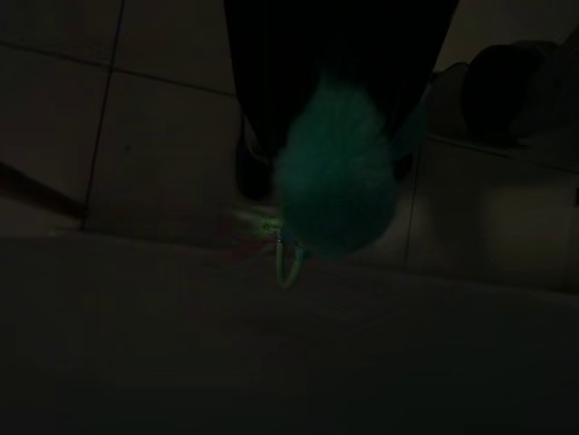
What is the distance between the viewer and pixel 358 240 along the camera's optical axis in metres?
0.073

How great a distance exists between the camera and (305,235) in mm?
75

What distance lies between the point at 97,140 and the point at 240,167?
0.800 ft

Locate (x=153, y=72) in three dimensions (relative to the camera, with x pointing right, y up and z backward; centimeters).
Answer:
(-23.5, 25.9, -61.2)

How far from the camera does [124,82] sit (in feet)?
1.985

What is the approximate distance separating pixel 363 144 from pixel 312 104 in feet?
0.041

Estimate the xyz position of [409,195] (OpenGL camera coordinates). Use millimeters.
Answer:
(238, 56, -714)

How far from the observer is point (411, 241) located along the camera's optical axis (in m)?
0.718

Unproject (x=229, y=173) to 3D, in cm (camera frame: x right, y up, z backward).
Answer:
(-10.6, 8.8, -62.9)

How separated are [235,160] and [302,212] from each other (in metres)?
0.576

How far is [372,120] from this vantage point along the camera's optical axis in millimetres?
69

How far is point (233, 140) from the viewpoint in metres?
0.632

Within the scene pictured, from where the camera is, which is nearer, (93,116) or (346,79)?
(346,79)

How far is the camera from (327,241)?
74mm

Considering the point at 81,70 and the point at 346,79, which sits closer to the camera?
the point at 346,79

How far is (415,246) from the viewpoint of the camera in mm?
720

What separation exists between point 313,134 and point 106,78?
25.96 inches

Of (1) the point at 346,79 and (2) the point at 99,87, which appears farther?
(2) the point at 99,87

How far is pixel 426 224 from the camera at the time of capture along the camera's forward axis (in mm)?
724
